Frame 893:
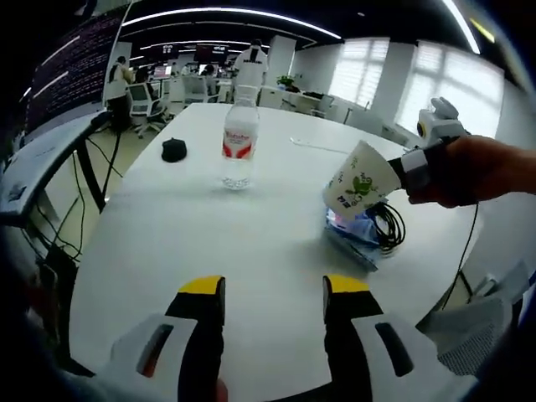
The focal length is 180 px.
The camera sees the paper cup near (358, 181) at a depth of 173 mm.
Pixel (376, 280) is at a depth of 215 mm.
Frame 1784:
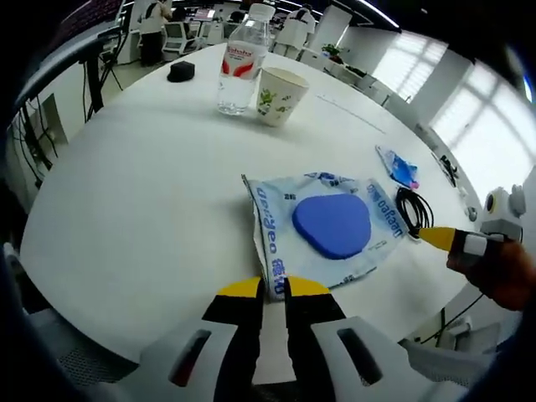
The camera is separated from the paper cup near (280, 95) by 209 mm.
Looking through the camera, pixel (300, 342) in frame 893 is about 140 mm away.
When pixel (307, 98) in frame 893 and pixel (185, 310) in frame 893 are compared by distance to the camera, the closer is pixel (185, 310) in frame 893.
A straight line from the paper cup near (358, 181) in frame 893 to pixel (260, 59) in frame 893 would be 2828 mm long.
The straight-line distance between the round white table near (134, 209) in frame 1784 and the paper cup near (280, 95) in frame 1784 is 220 mm.
